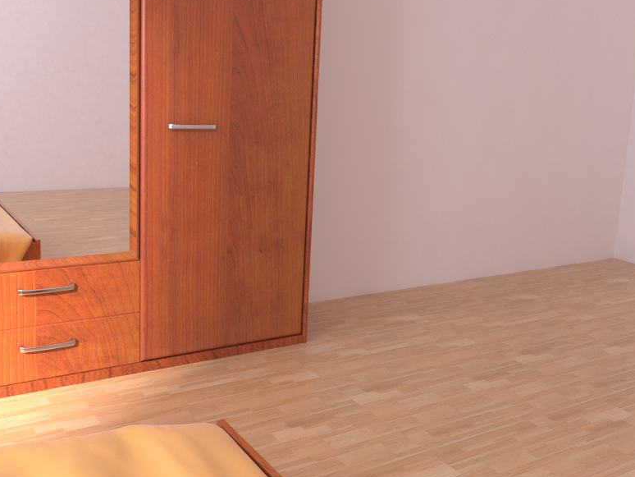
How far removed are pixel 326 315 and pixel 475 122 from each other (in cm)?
140

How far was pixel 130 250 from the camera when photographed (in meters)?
2.59

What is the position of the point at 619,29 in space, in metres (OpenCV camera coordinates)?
(1.87, -1.29, 4.44)

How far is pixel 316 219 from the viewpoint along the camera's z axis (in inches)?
139

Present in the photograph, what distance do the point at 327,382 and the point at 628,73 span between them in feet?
10.3

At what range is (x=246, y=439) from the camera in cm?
226

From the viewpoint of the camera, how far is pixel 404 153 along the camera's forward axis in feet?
12.3

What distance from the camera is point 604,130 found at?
4.56 m

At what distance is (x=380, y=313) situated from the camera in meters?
3.51

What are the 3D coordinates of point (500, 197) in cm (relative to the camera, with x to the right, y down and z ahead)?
(106, -24, 418)

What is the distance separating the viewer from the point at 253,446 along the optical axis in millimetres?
2222

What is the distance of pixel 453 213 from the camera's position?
4.01 m

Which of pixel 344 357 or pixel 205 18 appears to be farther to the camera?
pixel 344 357

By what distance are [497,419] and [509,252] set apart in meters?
2.01

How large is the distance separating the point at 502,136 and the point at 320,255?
133cm

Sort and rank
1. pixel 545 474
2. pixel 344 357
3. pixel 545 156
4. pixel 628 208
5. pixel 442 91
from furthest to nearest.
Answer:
1. pixel 628 208
2. pixel 545 156
3. pixel 442 91
4. pixel 344 357
5. pixel 545 474

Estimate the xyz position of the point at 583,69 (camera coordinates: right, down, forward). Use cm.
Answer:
(161, -102, 434)

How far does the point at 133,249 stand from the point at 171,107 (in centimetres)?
52

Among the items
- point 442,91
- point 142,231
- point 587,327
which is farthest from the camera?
point 442,91

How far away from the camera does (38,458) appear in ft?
4.76

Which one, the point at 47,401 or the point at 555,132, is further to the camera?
the point at 555,132

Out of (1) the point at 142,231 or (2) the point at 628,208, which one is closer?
(1) the point at 142,231

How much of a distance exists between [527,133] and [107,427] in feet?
9.58
